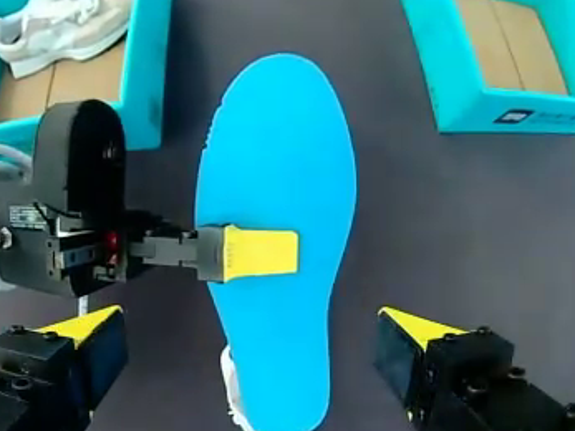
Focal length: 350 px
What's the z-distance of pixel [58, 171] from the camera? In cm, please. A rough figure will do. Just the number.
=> 15
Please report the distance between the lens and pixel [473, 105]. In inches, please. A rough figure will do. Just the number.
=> 15
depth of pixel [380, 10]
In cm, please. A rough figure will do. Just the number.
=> 51
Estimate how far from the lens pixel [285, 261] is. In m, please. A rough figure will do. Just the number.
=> 0.18
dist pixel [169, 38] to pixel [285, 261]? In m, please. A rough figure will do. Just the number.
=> 0.47
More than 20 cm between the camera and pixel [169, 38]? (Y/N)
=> Y.
